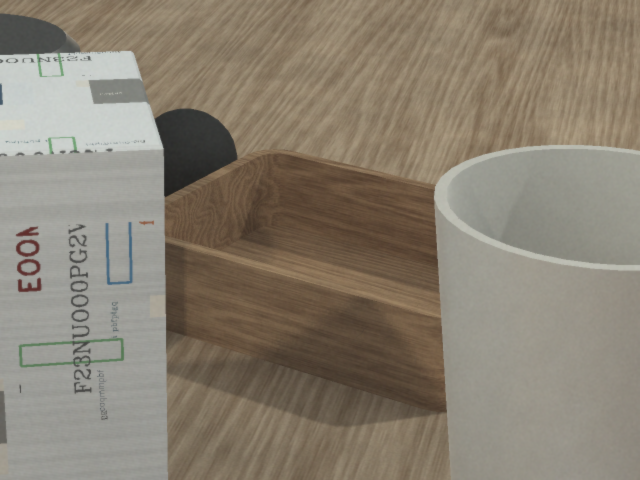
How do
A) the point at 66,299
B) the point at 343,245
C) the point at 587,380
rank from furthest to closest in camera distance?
1. the point at 343,245
2. the point at 587,380
3. the point at 66,299

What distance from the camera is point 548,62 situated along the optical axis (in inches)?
35.61

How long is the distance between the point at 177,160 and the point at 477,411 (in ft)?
0.937

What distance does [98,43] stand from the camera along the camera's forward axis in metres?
0.916

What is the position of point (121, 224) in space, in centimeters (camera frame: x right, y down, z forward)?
(-4.2, -0.3, 35.1)

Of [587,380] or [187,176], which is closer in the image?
[587,380]

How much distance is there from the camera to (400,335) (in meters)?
0.544

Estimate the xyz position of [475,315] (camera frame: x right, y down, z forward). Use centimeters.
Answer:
(3.7, 1.8, 40.2)

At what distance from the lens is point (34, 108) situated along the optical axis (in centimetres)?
36.6

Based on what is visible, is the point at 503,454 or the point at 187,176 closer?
the point at 503,454

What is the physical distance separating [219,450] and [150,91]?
354 millimetres

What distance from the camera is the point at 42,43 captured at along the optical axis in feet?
1.632

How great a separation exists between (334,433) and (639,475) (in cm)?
14.6

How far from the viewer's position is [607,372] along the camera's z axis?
39.0 centimetres

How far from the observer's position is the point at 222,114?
0.813 meters

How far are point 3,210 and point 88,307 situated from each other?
29mm

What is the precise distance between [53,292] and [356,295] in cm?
20.5

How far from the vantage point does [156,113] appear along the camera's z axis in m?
0.812

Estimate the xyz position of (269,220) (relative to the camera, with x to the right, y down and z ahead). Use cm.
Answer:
(-2.0, -0.8, 67.9)

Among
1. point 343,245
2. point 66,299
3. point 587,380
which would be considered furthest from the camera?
point 343,245

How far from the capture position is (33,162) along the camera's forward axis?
0.342m

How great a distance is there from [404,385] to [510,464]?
0.139 metres

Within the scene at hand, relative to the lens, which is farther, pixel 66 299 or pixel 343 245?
pixel 343 245
